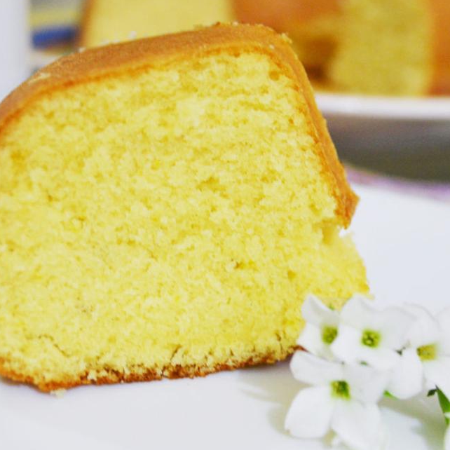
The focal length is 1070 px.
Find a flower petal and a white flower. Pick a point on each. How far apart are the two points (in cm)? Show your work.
Flower petal: at (315, 369), depth ≈ 20.5 cm
White flower: at (434, 355), depth ≈ 20.7 cm
Gap across the image ≈ 2.3 cm
Depth gap = 20.7 − 20.5 = 0.2 cm
Total distance = √(gap across the image² + depth gap²) = √(2.3² + 0.2²) = 2.3 cm
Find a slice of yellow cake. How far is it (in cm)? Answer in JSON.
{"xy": [153, 212], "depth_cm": 22.7}
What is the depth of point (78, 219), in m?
0.224
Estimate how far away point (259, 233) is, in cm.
23.1
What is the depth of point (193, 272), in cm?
23.1
